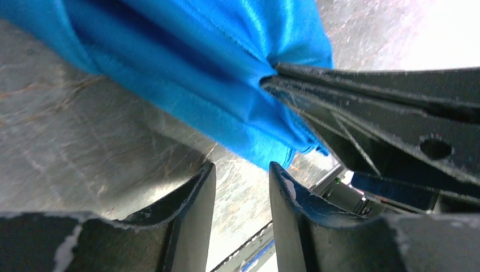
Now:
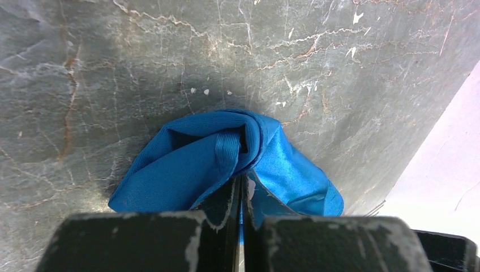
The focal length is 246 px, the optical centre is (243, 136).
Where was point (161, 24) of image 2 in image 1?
out of view
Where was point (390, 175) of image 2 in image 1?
hidden
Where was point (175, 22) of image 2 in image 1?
out of view
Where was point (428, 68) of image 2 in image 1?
out of view
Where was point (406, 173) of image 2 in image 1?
hidden
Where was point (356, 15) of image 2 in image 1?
out of view
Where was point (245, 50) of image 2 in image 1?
out of view
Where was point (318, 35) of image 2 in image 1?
out of view
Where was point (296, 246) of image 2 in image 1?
on the gripper
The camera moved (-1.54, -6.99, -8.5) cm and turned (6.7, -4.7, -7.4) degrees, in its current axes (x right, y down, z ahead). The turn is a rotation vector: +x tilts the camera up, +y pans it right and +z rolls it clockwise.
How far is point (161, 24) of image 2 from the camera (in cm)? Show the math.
Same point in image 1: out of view, so can't triangulate
Estimated depth ≈ 8.6 cm
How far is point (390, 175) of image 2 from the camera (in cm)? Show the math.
Same point in image 1: hidden, so can't triangulate
Estimated depth ≈ 56.2 cm
